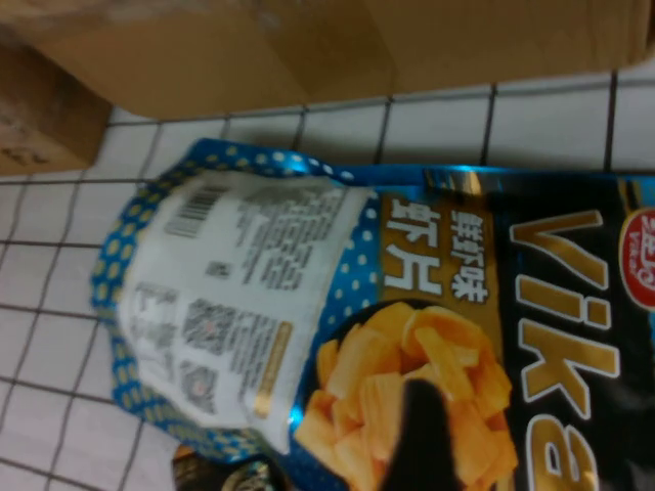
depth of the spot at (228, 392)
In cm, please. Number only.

23.2

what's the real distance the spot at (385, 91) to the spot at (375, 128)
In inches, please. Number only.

0.7

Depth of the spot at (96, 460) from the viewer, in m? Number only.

0.297

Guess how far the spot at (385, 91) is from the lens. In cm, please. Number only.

30.1

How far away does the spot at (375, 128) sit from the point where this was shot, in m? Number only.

0.300

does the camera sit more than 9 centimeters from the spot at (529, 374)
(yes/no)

yes

